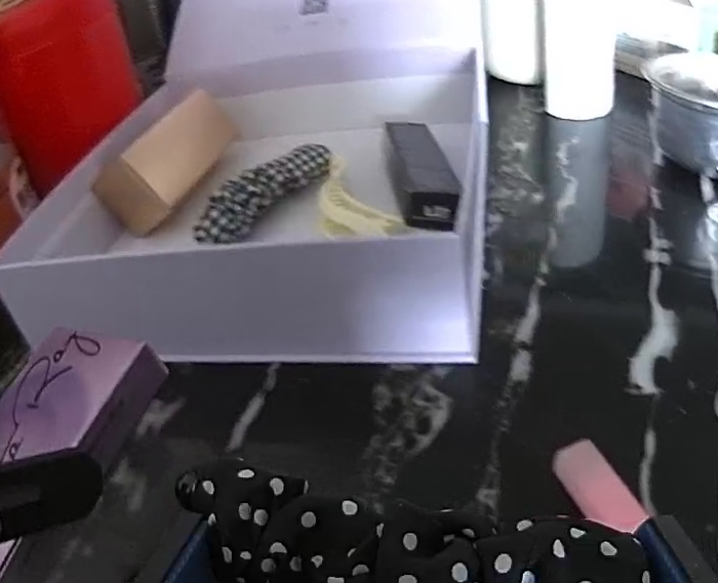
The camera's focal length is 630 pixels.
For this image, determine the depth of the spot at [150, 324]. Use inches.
~10.3 inches
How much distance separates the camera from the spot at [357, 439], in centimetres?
~22.3 centimetres
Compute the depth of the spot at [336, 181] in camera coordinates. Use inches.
~12.9 inches
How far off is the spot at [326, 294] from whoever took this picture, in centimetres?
~23.6 centimetres
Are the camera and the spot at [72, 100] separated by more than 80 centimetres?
no
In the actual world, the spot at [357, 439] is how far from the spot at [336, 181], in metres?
~0.152 metres
